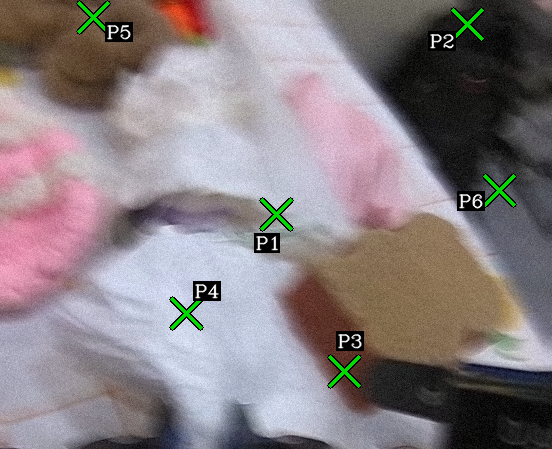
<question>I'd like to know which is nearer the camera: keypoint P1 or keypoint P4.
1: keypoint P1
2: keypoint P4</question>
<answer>2</answer>
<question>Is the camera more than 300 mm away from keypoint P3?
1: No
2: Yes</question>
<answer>1</answer>
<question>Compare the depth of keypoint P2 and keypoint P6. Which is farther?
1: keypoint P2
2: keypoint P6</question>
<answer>2</answer>
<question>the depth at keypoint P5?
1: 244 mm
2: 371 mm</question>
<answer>1</answer>
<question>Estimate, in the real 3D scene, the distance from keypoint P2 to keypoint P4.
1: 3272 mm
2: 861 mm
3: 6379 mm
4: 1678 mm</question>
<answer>2</answer>
